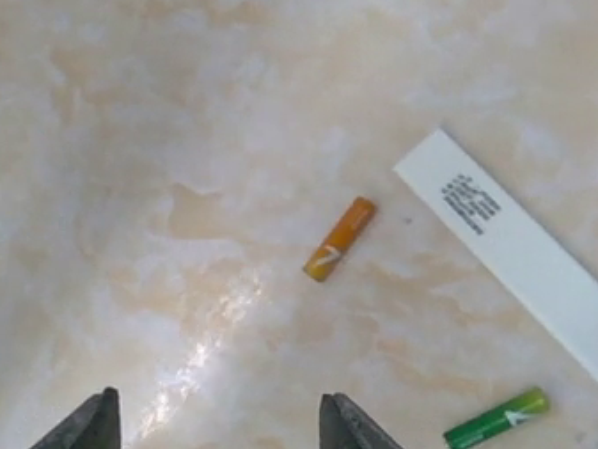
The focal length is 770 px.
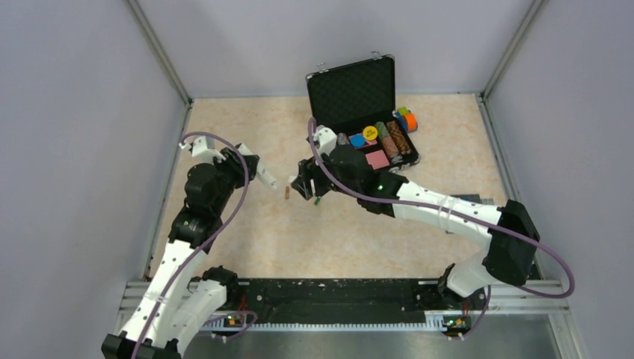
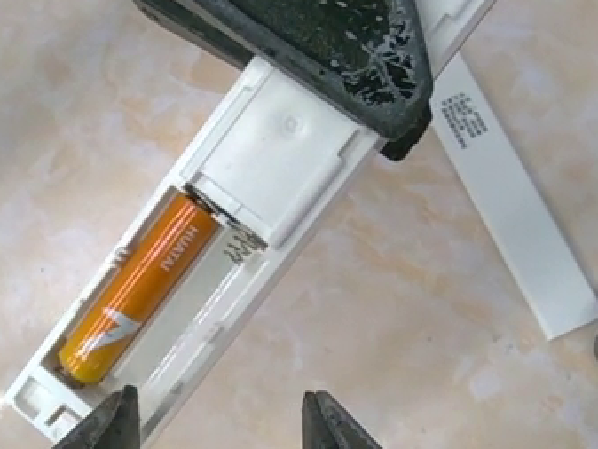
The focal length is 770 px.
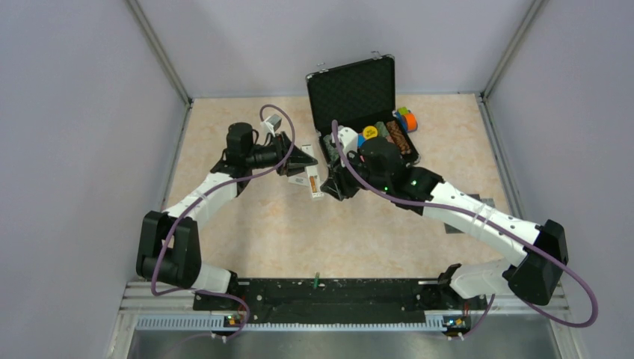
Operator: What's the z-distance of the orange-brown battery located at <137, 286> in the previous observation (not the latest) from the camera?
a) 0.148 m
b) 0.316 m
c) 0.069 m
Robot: a) 0.148 m
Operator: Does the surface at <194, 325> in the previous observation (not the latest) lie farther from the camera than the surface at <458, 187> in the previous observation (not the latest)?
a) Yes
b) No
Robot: b) No
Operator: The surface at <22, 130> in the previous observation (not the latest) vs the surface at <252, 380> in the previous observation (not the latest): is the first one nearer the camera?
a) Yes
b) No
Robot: b) No
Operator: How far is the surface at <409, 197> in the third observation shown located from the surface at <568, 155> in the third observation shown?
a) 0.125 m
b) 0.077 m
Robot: b) 0.077 m
